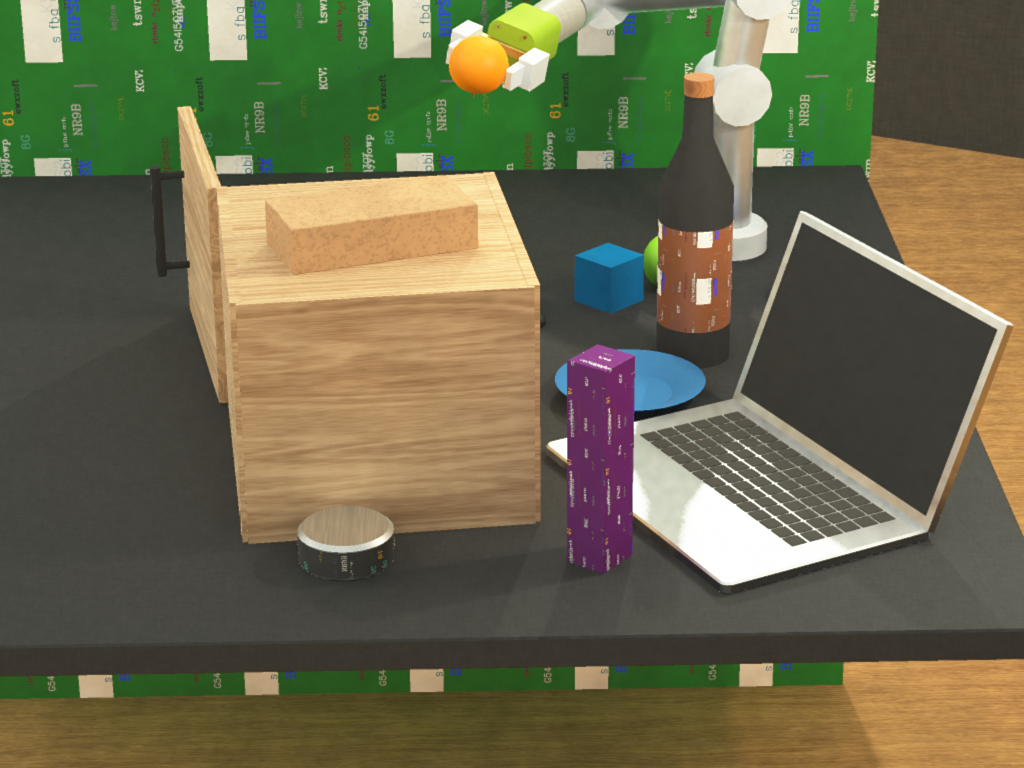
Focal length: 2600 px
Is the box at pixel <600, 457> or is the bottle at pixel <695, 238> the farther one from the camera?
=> The bottle
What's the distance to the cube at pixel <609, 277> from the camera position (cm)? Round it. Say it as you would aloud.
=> Two hundred eighty centimetres
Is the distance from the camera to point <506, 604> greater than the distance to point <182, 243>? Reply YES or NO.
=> NO
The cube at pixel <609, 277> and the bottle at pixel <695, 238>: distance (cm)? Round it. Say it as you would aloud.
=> Twenty centimetres
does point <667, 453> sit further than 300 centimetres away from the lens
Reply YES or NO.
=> NO
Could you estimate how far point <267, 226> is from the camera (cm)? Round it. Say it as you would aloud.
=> Two hundred thirty-six centimetres
